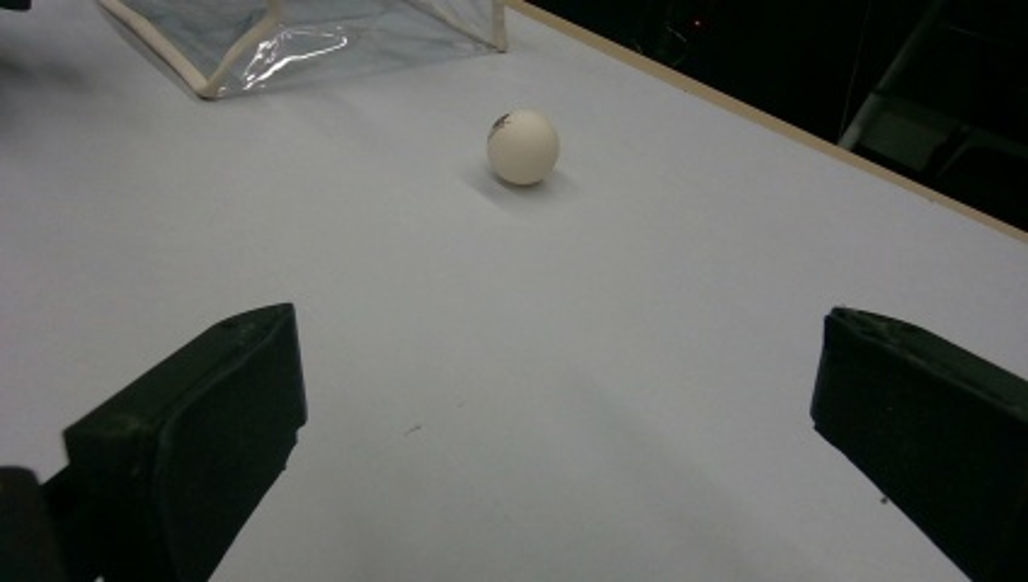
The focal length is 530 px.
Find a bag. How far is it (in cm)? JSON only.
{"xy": [241, 44], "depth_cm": 30.7}
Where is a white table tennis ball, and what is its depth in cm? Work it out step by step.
Location: (522, 149)
Edges: (523, 110), (523, 185)
Size in pixels = 185 − 110 = 75 px
Physical size ≈ 3.9 cm
Depth = focal length × physical size ÷ size in pixels = 530 × 3.9 ÷ 75 = 27.6 cm
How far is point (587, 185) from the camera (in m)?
0.308
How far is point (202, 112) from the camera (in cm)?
30.1
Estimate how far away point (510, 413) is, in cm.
18.6
